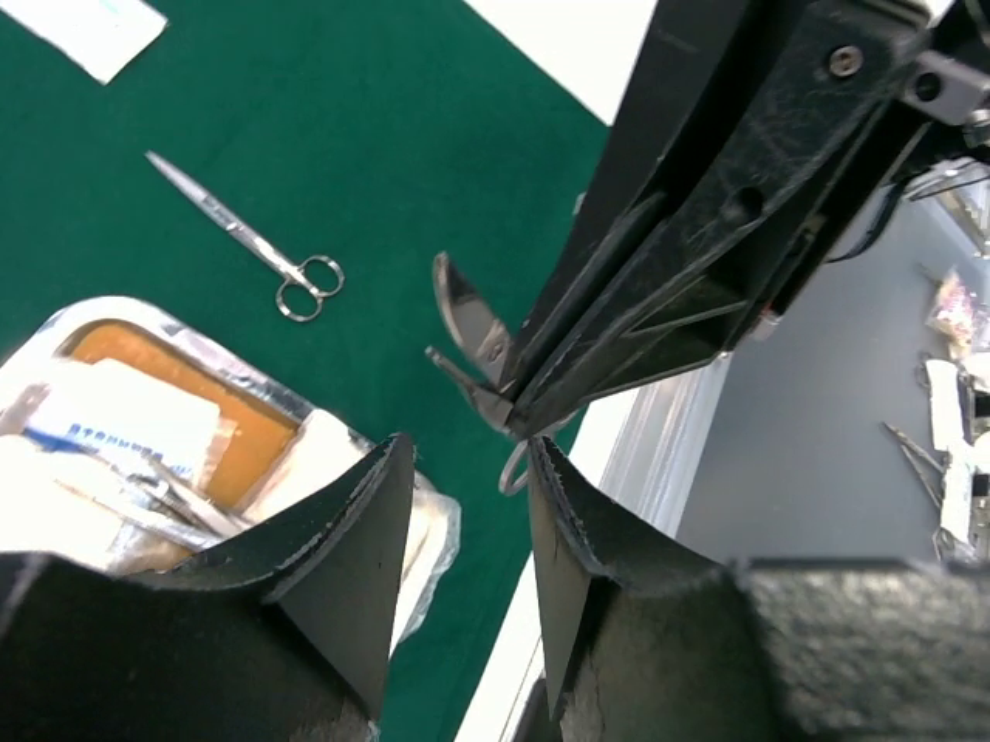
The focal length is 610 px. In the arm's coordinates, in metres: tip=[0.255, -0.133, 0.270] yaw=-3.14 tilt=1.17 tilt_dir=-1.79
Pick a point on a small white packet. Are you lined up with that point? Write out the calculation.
Small white packet: pixel (101, 34)
Spot straight below the gripper: (289, 487)
Offset right in the picture: about -0.136 m
Offset up in the picture: about 0.264 m
Picture right, in the arm's axes = (cos(yaw), sin(yaw)) = (cos(-3.14), sin(-3.14)) = (-1.000, -0.002)
Picture up, in the arm's axes = (-sin(yaw), cos(yaw)) = (0.002, -1.000)
Move = offset right * picture right + offset up * picture up = -0.136 * (-1.000, -0.002) + 0.264 * (0.002, -1.000) = (0.137, -0.264) m
Goal = tip + move = (0.255, -0.133) + (0.137, -0.264) = (0.392, -0.397) m
Length of the move = sqrt(0.137^2 + (-0.264)^2) = 0.297 m
Lined up (within 0.02 m)? 0.297 >= 0.02, so no
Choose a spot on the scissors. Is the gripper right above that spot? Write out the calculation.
Scissors: pixel (294, 274)
Spot straight below the gripper: (289, 487)
Offset right in the picture: about -0.010 m
Offset up in the picture: about 0.136 m
Picture right, in the arm's axes = (cos(yaw), sin(yaw)) = (cos(-3.14), sin(-3.14)) = (-1.000, -0.002)
Picture up, in the arm's axes = (-sin(yaw), cos(yaw)) = (0.002, -1.000)
Move = offset right * picture right + offset up * picture up = -0.010 * (-1.000, -0.002) + 0.136 * (0.002, -1.000) = (0.010, -0.136) m
Goal = tip + move = (0.255, -0.133) + (0.010, -0.136) = (0.265, -0.269) m
Length of the move = sqrt(0.010^2 + (-0.136)^2) = 0.136 m
Lined up (within 0.02 m)? 0.136 >= 0.02, so no
